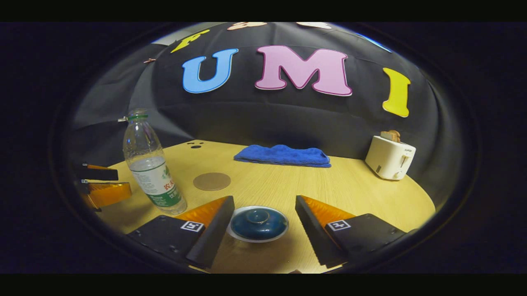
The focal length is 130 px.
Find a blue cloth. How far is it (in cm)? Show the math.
Position in the image: (283, 155)
Endpoints: (239, 152), (329, 158)
Span in pixels = √((329 - 239)² + (158 - 152)²) = 90 px
Real span ≈ 35.0 cm
Distance = focal length × real span / span in pixels = 130 × 35.0 / 90 = 50.6 cm
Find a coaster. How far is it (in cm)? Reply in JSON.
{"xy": [212, 181], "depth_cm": 32.4}
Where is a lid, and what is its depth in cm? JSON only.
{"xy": [258, 223], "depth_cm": 13.3}
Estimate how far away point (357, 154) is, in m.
0.50
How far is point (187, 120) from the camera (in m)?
0.62
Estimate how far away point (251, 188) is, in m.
0.31
